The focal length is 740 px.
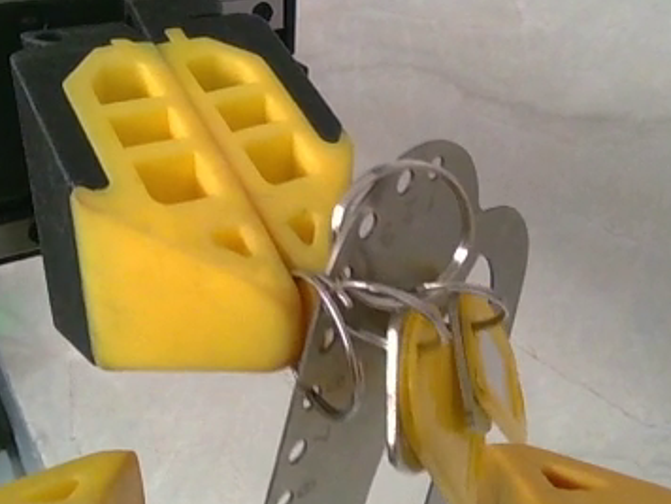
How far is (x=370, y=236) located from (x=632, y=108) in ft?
1.221

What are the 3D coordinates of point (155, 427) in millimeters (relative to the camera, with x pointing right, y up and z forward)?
(-105, -101, 430)

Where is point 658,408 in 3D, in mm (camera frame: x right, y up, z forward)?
(147, -71, 348)

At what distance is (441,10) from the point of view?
0.529 metres

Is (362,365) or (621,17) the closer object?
(362,365)

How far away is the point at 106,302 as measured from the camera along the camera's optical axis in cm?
11.4

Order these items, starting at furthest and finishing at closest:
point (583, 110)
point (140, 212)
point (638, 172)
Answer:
point (583, 110) → point (638, 172) → point (140, 212)

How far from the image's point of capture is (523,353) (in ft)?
1.252

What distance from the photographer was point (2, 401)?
18.84 inches

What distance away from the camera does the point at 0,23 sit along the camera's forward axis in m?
0.136

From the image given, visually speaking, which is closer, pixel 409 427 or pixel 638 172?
pixel 409 427

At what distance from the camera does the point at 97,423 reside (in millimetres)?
445

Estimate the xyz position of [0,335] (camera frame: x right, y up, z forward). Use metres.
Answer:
(-0.234, -0.058, 0.510)

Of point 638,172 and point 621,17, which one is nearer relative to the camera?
point 638,172

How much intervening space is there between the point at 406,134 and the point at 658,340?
19.9 cm

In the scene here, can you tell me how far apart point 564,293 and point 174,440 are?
0.750 ft

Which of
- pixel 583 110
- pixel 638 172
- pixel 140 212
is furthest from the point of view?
pixel 583 110

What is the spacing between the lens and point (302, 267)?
0.362 feet

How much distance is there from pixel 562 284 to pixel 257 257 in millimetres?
313

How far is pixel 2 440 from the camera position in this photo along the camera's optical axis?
457 millimetres

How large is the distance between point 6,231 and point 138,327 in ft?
0.225

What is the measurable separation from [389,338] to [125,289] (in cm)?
4.0

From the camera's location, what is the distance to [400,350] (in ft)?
0.359
